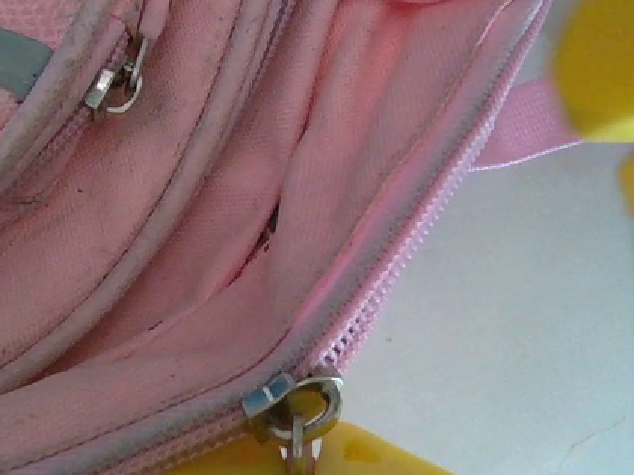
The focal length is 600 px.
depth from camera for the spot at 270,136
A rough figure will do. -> 12cm
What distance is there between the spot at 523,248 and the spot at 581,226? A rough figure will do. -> 2cm
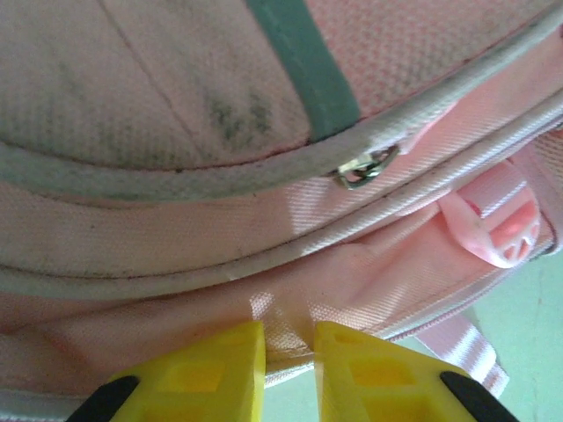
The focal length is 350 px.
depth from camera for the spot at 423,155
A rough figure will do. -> 9cm
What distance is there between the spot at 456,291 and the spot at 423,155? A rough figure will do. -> 6cm
